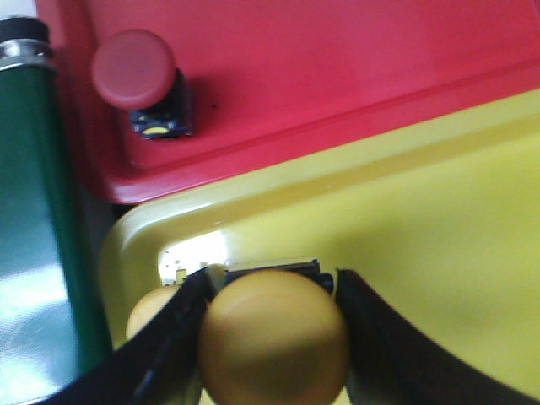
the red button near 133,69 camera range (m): 0.20
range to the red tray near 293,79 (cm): 28
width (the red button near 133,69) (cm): 4
